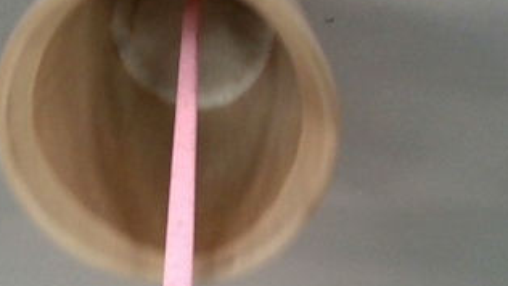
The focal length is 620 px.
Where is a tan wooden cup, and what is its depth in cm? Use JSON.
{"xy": [82, 97], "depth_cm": 20.1}
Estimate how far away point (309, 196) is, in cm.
16.3
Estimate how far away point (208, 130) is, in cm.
25.0
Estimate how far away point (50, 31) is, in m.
0.155
